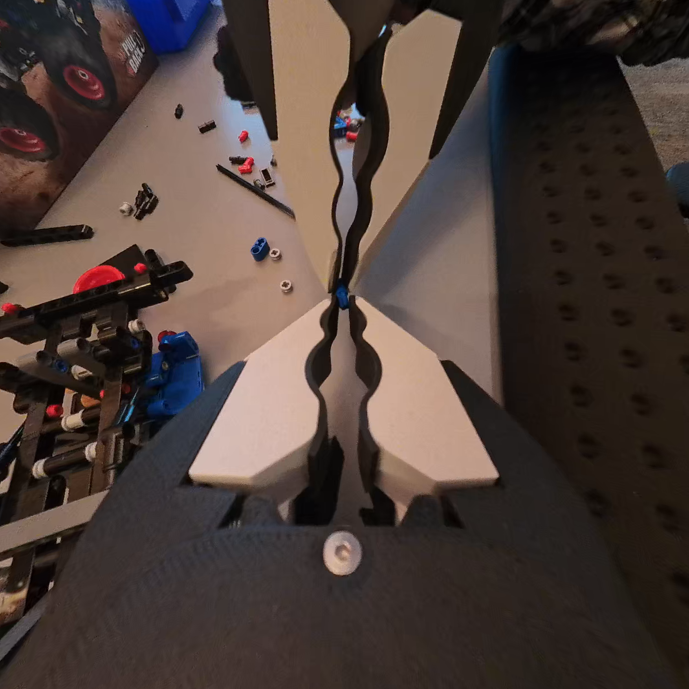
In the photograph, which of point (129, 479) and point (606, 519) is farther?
point (606, 519)

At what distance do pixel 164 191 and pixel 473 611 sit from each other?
12.55 inches

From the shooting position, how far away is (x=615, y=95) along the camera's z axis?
223mm

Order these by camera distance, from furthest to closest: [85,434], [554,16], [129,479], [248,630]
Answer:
[554,16], [85,434], [129,479], [248,630]

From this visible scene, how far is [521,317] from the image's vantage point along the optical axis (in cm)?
16.7

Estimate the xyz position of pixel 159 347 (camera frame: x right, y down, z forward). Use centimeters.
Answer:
(-9.9, 0.1, 17.0)

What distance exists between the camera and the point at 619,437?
0.134 meters

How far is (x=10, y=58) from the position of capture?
0.223 metres

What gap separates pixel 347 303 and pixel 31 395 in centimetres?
14.3

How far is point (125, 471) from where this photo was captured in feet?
0.217

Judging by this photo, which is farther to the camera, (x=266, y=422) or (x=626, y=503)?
(x=626, y=503)

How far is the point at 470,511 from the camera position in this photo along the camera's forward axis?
2.34 inches

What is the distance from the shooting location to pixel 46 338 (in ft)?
0.507

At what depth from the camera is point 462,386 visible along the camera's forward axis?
0.086m

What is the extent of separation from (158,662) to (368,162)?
0.475 feet

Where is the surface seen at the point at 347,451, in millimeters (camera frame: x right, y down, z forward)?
(1, 53, 162)

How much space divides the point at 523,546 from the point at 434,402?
0.034m

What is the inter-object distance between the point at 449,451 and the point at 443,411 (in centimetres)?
1.2

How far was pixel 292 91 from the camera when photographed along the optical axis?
10.0 cm

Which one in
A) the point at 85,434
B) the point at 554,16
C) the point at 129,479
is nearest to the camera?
the point at 129,479

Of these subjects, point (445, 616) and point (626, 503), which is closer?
point (445, 616)

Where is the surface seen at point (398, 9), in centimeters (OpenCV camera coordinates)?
(1.9, -12.0, 10.8)

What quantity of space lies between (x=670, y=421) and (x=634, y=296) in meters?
0.063
